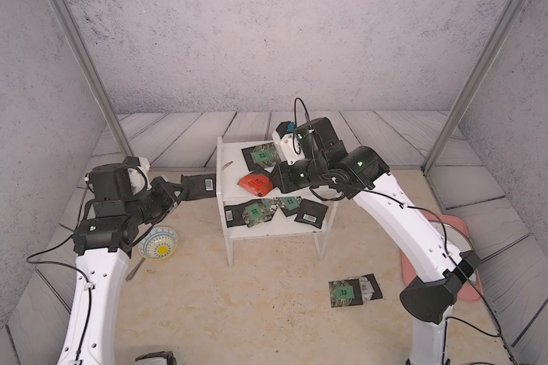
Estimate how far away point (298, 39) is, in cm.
90.0
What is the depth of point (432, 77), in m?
0.989
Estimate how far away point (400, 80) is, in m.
0.996
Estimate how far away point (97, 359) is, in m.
0.390
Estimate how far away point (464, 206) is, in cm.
106.3
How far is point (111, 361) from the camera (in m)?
0.414
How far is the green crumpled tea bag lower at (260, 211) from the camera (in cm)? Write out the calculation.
Real size: about 11.4 cm
Edge pixels: (242, 218), (278, 204)
Size in the image = sqrt((278 - 242)^2 + (218 - 204)^2) = 39 px
Focal length: about 310 px
Distance = focal length * real size / size in the image = 310 * 11.4 / 39 = 90.6 cm
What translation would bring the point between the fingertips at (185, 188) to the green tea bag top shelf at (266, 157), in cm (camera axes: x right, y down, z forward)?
19.0, -8.3, 6.9
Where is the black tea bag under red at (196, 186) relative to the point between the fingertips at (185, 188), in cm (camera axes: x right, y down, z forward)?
2.5, -0.5, 0.2
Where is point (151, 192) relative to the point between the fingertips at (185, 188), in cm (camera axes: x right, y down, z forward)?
-4.4, 0.7, -9.9
